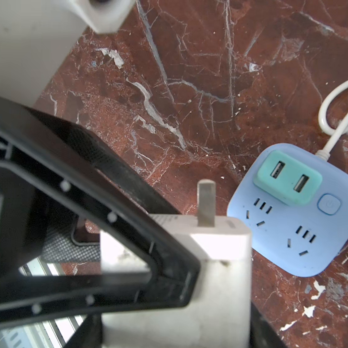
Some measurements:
How should the TCP move vertically in its camera image, up or down, to point straight at the green USB adapter at (287,183)? -> Up
How should the TCP move vertically in its camera image, up or down, to point straight at the plug at (220,297)? -> Up
Give the along-axis distance from the fingertip plane to the blue power strip at (297,218). No need to be exact. Spell it out. -> Ninety-six millimetres
How far to go forward till I'm level with the green USB adapter at (287,183)? No need to be exact. Spell it out. -> Seventy-six millimetres
how far away is the plug at (220,297) from the camera in this shot
No need to be exact. Spell it out. -> Seventy millimetres
